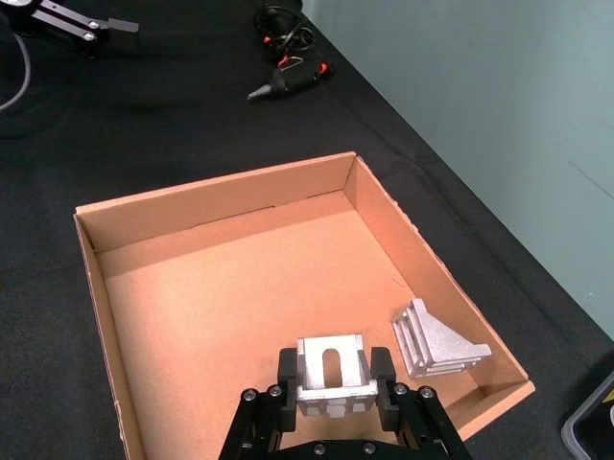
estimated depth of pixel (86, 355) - 0.208 metres
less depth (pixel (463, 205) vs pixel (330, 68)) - pixel (463, 205)
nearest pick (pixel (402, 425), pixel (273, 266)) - pixel (402, 425)
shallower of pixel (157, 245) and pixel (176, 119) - pixel (157, 245)
